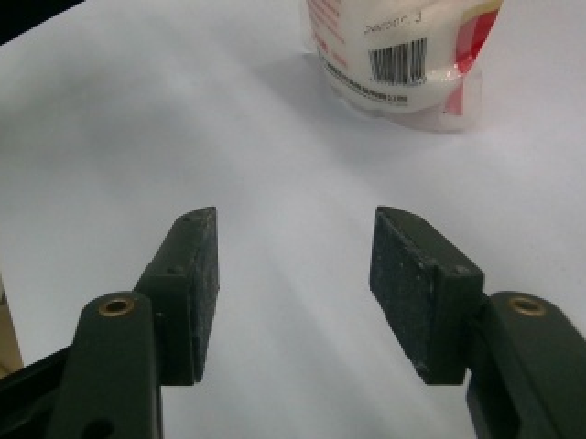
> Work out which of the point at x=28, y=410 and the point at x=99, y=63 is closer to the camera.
point at x=28, y=410
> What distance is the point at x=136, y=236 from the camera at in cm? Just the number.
21.6
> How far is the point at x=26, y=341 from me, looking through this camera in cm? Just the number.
19.4
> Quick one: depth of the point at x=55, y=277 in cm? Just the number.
21.1
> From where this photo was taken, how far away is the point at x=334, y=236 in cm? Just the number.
19.6
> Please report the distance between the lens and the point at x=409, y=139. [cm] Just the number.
21.8
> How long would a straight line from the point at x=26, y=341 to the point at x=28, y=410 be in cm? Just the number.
17.0
